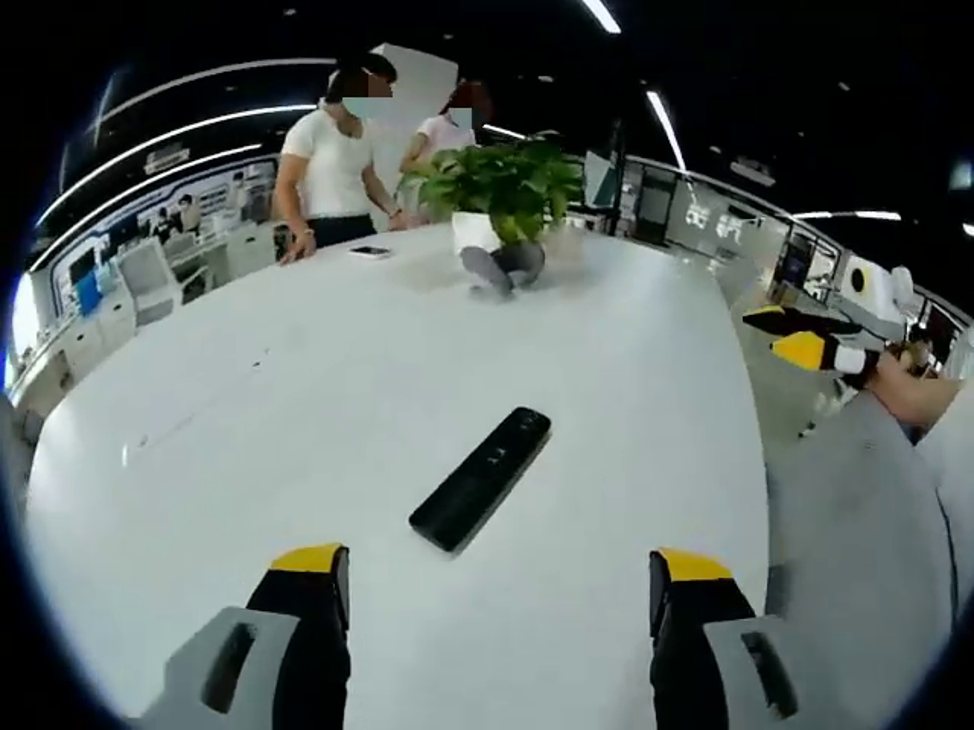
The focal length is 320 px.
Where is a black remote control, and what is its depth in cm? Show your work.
Position in the image: (478, 485)
Edges: (466, 459), (505, 496)
Size in pixels = sqrt((505 - 466)^2 + (496 - 459)^2) = 54 px
Actual size ≈ 4.1 cm
Distance = focal length * actual size / size in pixels = 320 * 4.1 / 54 = 24.3 cm
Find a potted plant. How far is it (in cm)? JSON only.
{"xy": [506, 193], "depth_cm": 52.6}
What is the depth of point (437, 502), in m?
0.212
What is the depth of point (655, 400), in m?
0.350
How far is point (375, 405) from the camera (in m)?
0.302
